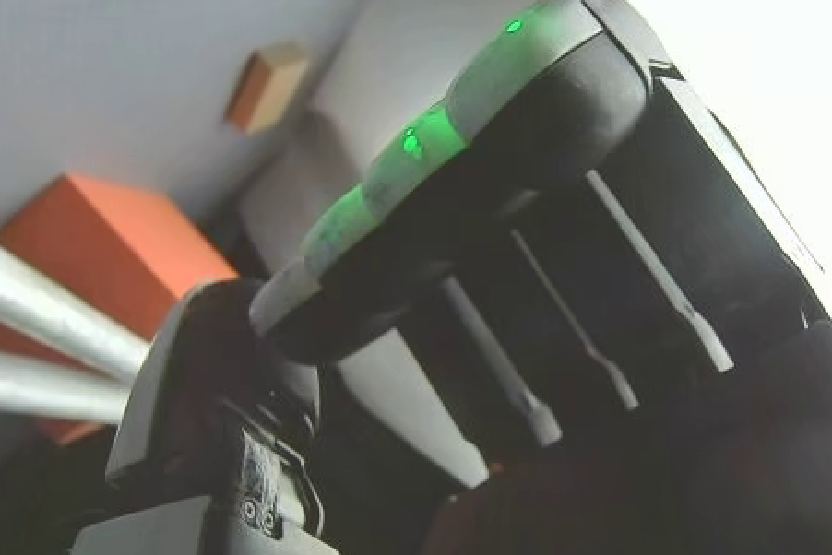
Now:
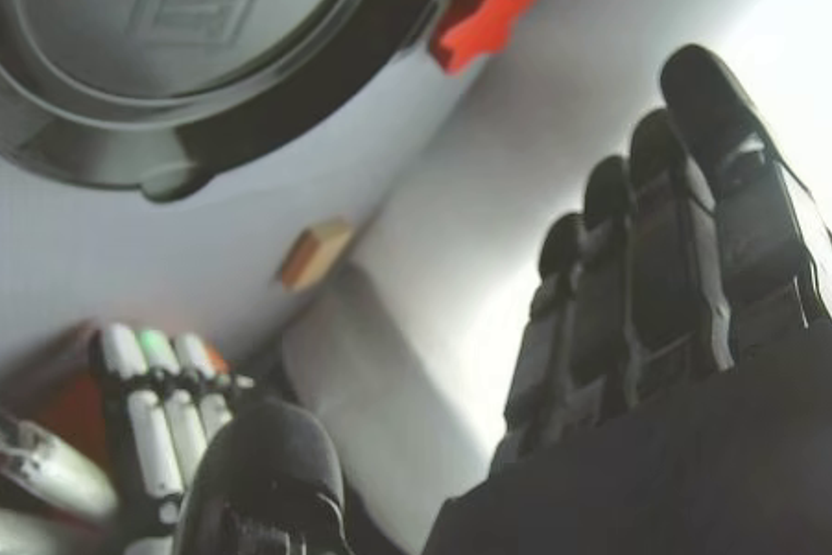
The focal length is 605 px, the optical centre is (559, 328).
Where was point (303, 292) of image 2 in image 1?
[259, 140]
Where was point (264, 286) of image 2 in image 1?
[214, 128]
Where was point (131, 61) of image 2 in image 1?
out of view
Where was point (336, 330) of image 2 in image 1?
[302, 191]
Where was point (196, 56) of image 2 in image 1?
out of view
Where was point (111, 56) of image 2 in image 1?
out of view
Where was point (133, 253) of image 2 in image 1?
[37, 56]
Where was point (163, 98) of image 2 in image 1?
out of view
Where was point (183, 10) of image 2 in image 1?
out of view
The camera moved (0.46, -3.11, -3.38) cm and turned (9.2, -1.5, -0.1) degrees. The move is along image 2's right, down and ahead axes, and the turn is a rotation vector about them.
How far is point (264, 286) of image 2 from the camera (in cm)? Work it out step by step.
Match in image 1: (214, 128)
Lens distortion: small
Without the rotation = (214, 128) rotated by (-9.2, 1.5, 0.1) degrees = (248, 233)
Disparity in y = 233 - 286 = -53 px
Pixels from centre = 233 - 328 = -95 px
Depth = (focal length * move down - pixels from centre * move ahead) / disparity = (605 * (-3.11) - (-95) * (-3.38)) / (-53) = (-1881.55 - 321.1) / (-53) = -2202.65 / (-53) = 41.6 cm
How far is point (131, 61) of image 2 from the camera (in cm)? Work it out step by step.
Match in image 1: out of view, so can't triangulate
Estimated depth ~ 18.2 cm
